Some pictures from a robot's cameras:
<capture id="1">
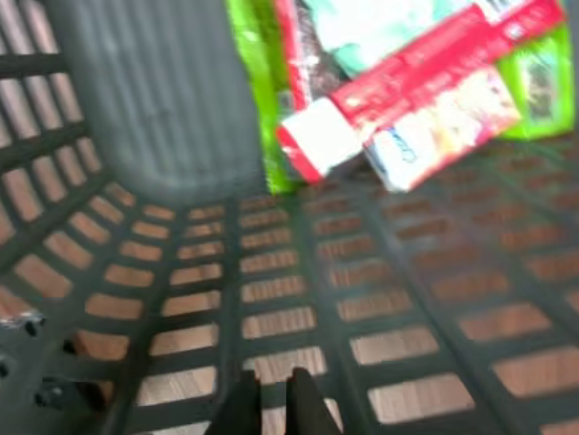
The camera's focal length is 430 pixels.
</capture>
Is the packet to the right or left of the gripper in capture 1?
right
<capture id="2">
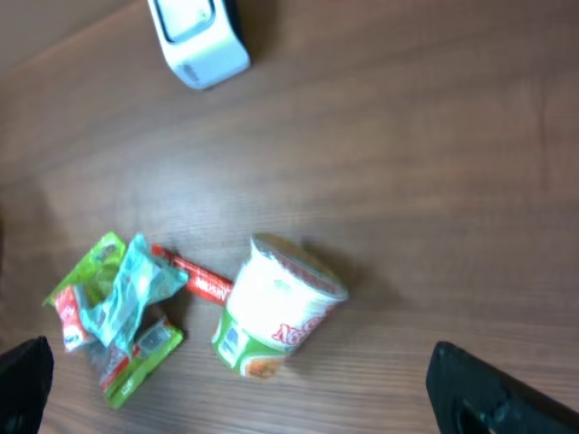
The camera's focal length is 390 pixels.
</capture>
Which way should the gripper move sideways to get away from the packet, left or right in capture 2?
right
